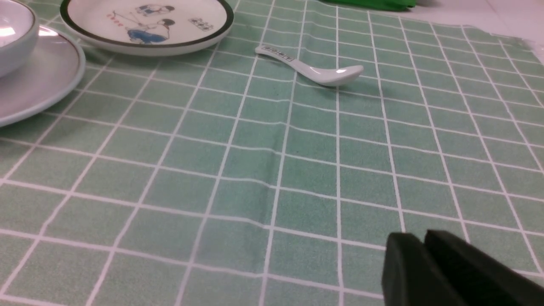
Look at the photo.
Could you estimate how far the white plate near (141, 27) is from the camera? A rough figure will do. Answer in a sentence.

In camera coordinates, the white plate near (141, 27) has a depth of 0.45m.

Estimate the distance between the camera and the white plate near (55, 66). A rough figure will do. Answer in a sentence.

The white plate near (55, 66) appears at a camera distance of 0.36m.

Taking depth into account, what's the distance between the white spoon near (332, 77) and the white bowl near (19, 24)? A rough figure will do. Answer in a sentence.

The segment joining the white spoon near (332, 77) and the white bowl near (19, 24) has a length of 0.30m.

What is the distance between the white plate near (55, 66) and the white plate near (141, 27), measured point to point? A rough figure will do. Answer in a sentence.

The segment joining the white plate near (55, 66) and the white plate near (141, 27) has a length of 0.12m.

